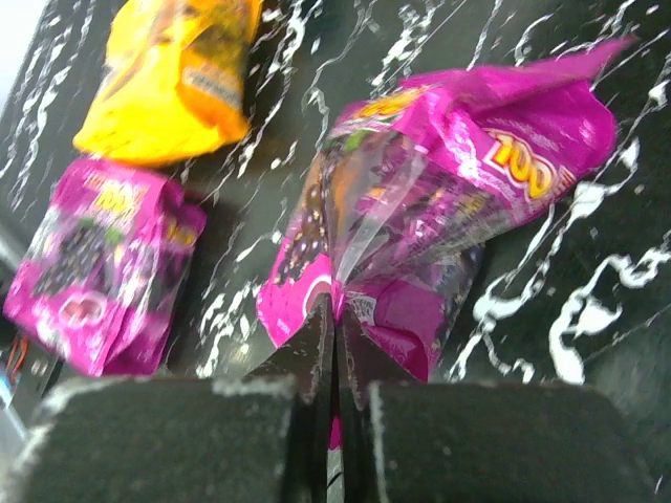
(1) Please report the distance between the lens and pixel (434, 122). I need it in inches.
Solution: Pixel (434, 122) has a depth from the camera of 5.0 inches.
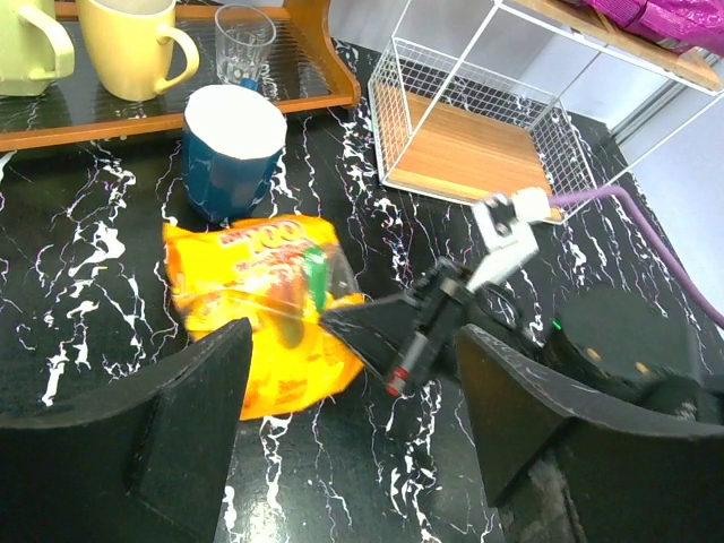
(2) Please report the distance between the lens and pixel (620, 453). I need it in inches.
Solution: Pixel (620, 453) has a depth from the camera of 2.4 inches.
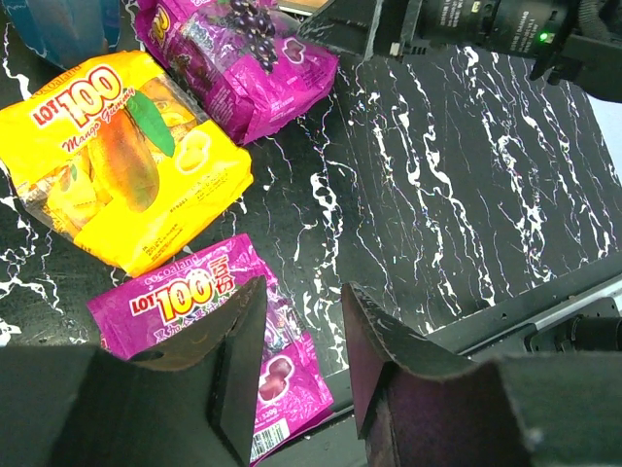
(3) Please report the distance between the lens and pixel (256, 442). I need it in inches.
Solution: Pixel (256, 442) has a depth from the camera of 10.9 inches.
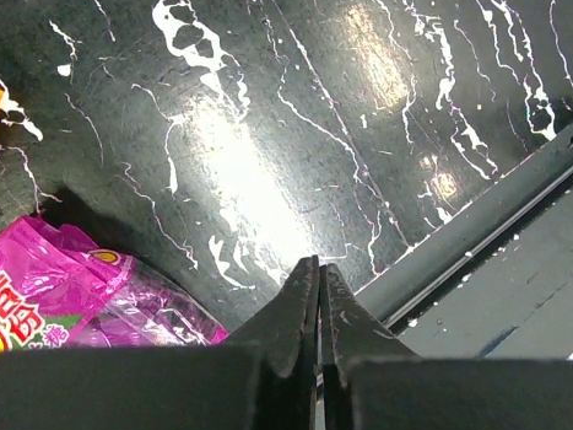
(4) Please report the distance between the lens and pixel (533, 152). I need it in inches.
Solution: Pixel (533, 152) has a depth from the camera of 13.0 inches.
